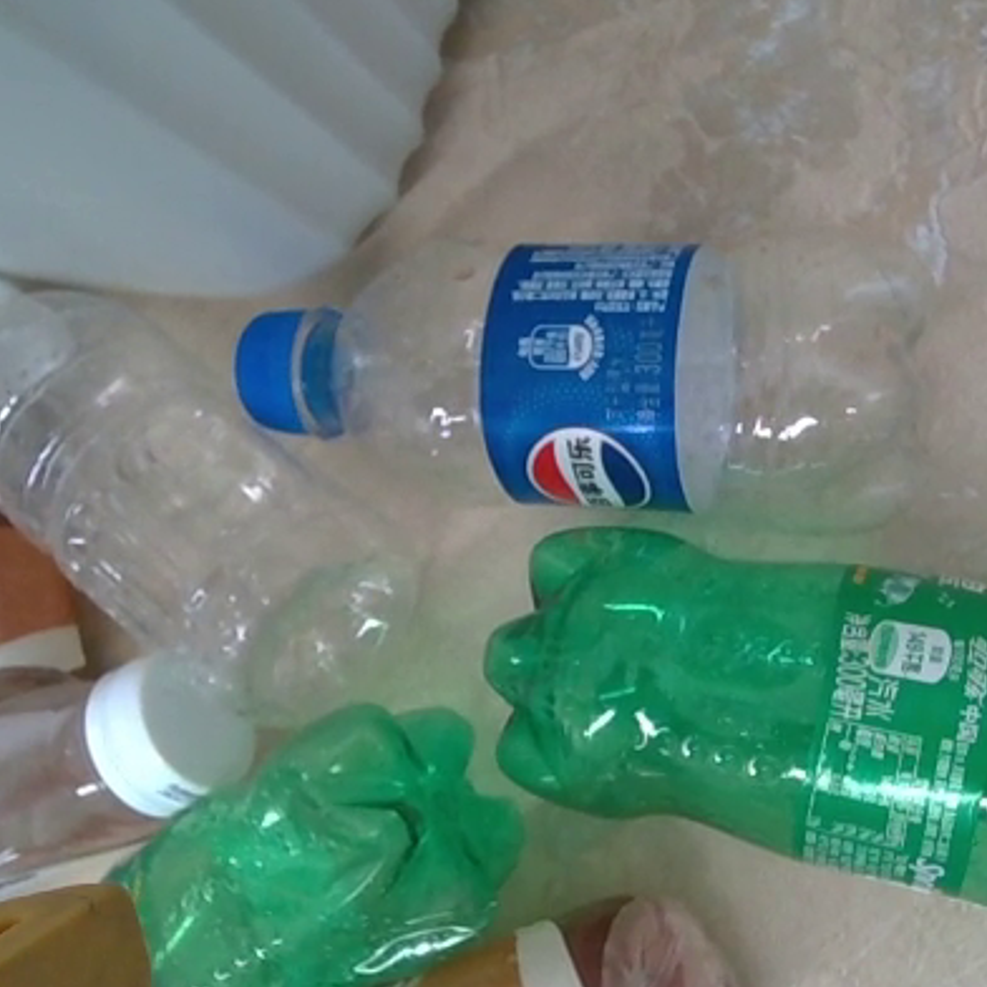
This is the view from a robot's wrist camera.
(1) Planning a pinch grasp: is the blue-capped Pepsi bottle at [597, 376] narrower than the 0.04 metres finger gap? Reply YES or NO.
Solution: NO
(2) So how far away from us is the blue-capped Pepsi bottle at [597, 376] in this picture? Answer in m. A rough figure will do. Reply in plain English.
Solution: Maybe 0.20 metres.
